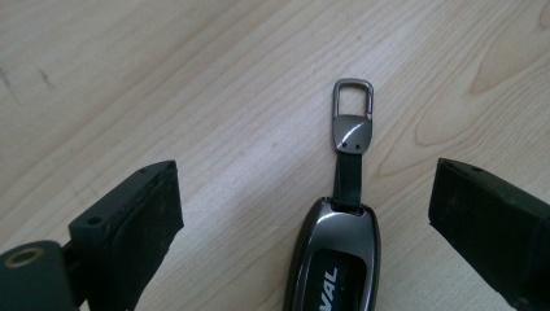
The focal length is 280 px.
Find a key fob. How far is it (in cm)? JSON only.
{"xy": [335, 267], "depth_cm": 13.3}
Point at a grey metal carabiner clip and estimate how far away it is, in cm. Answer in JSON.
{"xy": [352, 126], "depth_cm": 14.7}
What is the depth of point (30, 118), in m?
0.166
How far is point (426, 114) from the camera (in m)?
0.154
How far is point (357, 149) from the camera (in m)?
0.145
